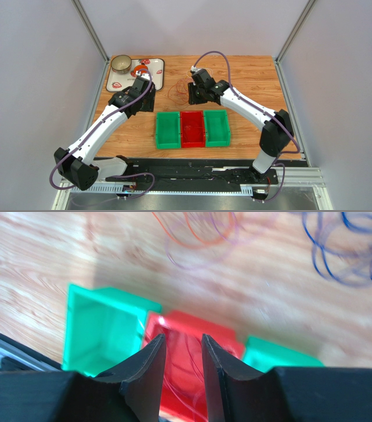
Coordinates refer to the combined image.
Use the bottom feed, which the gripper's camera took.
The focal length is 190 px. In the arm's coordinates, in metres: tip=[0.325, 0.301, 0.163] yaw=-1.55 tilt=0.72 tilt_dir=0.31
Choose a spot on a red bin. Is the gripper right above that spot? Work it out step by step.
Red bin: pixel (192, 328)
Where the gripper would land: (207, 308)
Error right in the picture ≈ -0.008 m
Error up in the picture ≈ -0.011 m
Picture right, in the arm's axes = (cos(yaw), sin(yaw)) = (cos(-1.55), sin(-1.55)) = (0.021, -1.000)
Picture up, in the arm's axes = (-sin(yaw), cos(yaw)) = (1.000, 0.021)
Move = error right × picture right + error up × picture up = -0.008 × (0.021, -1.000) + (-0.011) × (1.000, 0.021) = (-0.011, 0.008) m
New position = tip + move = (0.325, 0.301) + (-0.011, 0.008) = (0.314, 0.309) m
Distance to move = √((-0.011)² + 0.008²) = 0.014 m
Lined up (within 0.02 m)? 0.014 < 0.02, so yes
